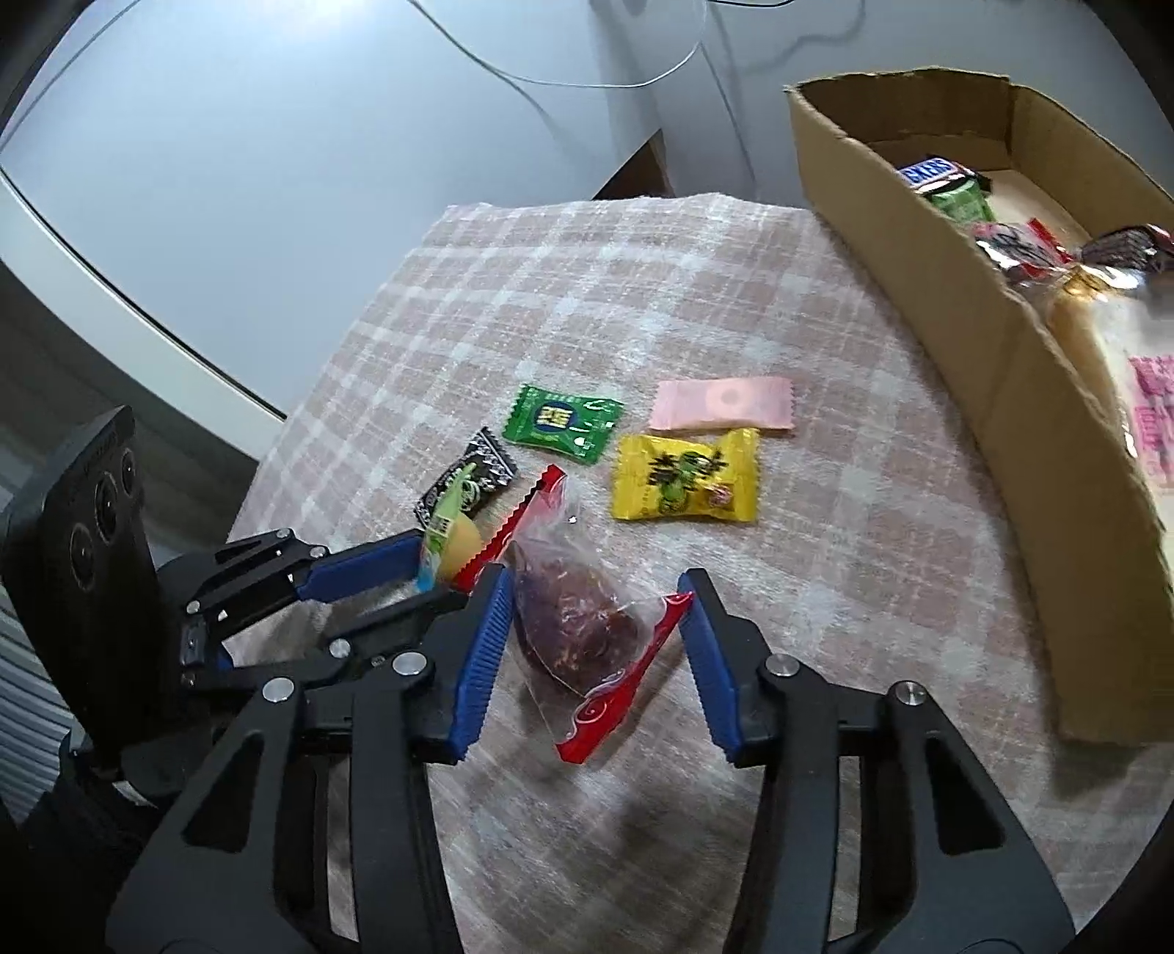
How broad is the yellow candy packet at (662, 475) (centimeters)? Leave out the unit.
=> 2.3
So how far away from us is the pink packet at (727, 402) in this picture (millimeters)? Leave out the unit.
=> 144
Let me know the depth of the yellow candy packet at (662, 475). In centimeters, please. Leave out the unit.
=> 13.9
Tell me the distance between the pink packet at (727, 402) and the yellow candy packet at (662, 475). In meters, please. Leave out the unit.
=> 0.034
